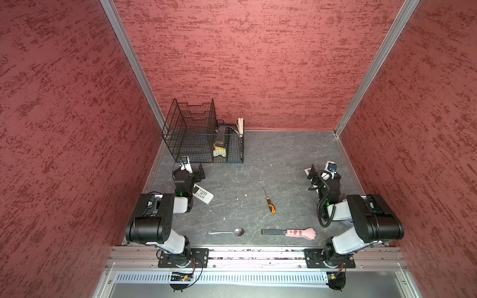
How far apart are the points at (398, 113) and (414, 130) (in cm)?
11.4
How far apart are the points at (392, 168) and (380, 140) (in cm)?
15.0
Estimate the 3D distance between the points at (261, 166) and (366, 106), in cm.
67.6
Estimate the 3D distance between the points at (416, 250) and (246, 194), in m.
0.723
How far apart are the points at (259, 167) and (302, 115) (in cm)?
45.0
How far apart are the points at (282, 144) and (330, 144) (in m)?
0.319
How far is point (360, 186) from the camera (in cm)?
103.9
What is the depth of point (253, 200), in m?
0.918
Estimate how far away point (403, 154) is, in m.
0.765
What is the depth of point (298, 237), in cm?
80.8
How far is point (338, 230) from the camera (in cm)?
82.9
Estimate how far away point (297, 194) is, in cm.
94.8
